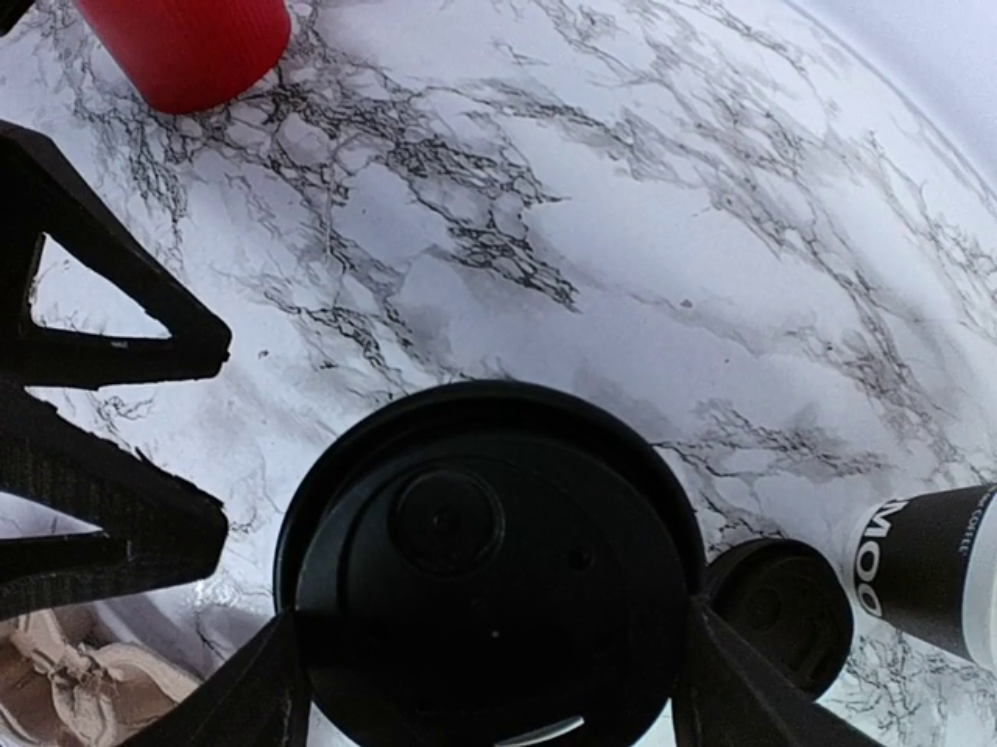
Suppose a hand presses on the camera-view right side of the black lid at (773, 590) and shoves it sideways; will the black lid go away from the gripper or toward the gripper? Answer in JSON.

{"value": "toward the gripper"}

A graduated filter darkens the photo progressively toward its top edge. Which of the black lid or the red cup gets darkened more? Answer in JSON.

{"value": "the red cup"}

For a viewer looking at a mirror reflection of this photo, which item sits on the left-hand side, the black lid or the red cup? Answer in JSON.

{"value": "the black lid"}

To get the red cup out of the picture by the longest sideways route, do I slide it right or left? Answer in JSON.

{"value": "right"}

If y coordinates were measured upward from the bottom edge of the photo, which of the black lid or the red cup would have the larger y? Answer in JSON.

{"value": "the red cup"}

